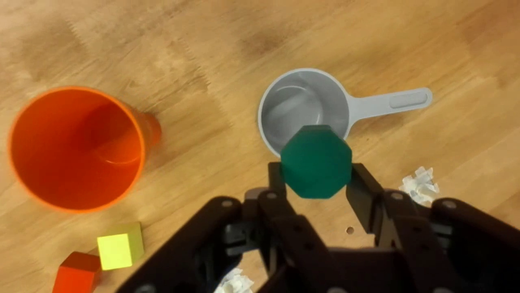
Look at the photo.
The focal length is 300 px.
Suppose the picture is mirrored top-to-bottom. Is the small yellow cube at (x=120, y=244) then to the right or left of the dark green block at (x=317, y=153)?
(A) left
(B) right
A
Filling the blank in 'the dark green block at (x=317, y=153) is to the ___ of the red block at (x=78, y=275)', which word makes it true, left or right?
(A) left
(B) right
B
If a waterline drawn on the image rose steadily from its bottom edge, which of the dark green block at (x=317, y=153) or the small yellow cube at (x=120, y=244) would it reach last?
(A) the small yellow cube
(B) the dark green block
B
